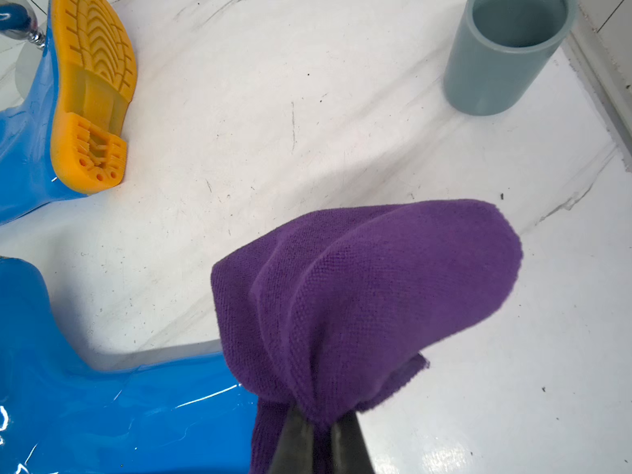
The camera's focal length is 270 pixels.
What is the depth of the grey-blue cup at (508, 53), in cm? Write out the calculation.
Physical size ≈ 7.1 cm
Endpoints: (454, 37), (545, 64)
Apparent size = √((545 − 454)² + (64 − 37)²) = 95 px
Depth = focal length × physical size ÷ apparent size = 270 × 7.1 ÷ 95 = 20.2 cm
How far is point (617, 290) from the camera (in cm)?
21.6
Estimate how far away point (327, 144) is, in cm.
29.0
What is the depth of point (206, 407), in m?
0.234
